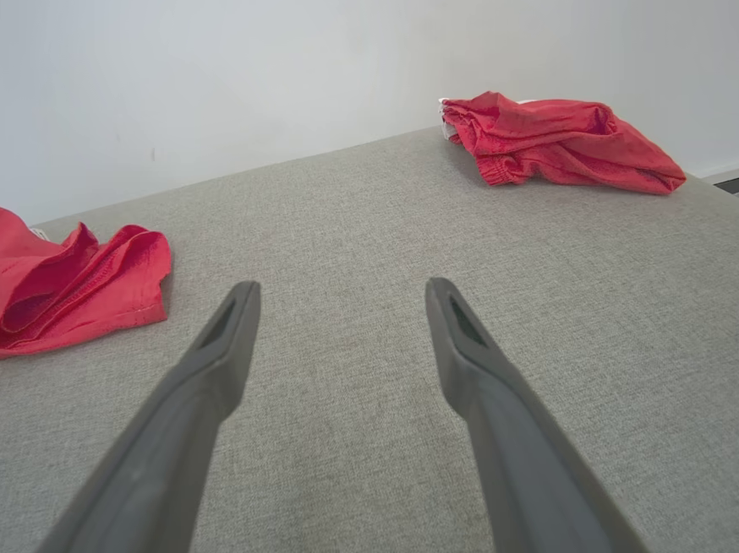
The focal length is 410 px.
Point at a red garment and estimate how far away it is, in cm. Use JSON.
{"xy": [561, 140], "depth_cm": 29.1}
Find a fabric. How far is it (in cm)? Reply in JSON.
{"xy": [689, 326], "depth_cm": 19.9}
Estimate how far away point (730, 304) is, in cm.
20.6
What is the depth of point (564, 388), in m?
0.182
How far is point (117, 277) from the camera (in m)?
0.280
